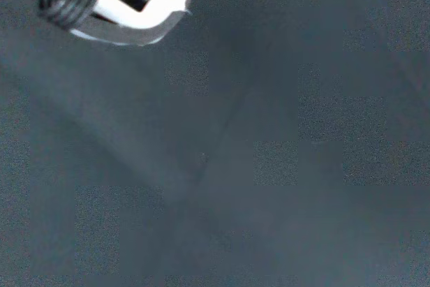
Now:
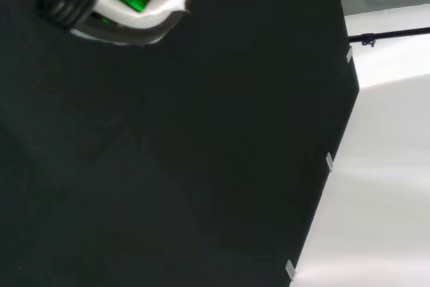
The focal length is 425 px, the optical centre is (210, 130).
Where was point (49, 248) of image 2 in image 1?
[179, 267]
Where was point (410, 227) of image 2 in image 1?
out of view
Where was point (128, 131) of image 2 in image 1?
[230, 136]
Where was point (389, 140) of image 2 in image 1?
out of view
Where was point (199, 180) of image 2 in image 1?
[318, 174]
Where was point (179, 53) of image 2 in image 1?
[263, 47]
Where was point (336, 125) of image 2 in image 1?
out of view
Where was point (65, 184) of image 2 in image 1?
[180, 199]
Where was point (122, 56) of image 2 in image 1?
[206, 64]
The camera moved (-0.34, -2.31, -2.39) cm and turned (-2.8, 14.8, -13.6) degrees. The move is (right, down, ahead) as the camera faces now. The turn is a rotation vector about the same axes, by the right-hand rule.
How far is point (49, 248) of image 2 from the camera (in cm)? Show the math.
Same point in image 1: (179, 267)
Lens distortion: small
Corrected for the turn = (179, 267) rotated by (2.8, -14.8, 13.6) degrees = (35, 227)
Disparity in y = 227 - 248 = -21 px
Pixels from centre = 227 - 130 = 97 px
Depth = (focal length * move down - pixels from centre * move ahead) / disparity = (425 * (-2.31) - 97 * (-2.39)) / (-21) = (-981.75 - (-231.83)) / (-21) = -749.92 / (-21) = 35.7 cm
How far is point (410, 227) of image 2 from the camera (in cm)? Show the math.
Same point in image 1: out of view, so can't triangulate
Depth by eye ~ 74.2 cm
